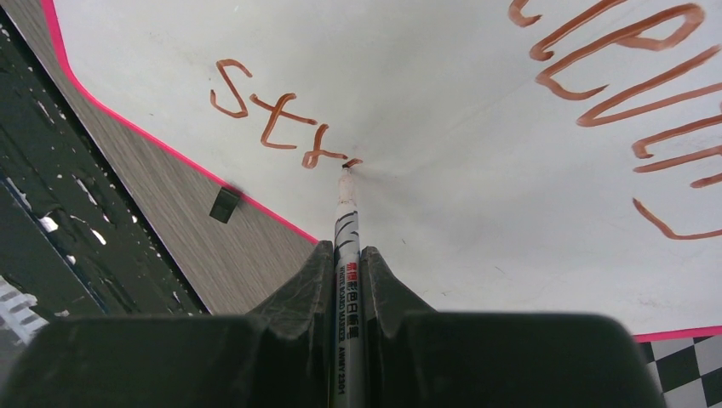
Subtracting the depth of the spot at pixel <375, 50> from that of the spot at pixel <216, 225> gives 14.2 cm.
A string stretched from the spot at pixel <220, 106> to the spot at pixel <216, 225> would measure 11.5 cm.
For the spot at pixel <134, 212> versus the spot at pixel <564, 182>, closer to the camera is the spot at pixel <564, 182>.
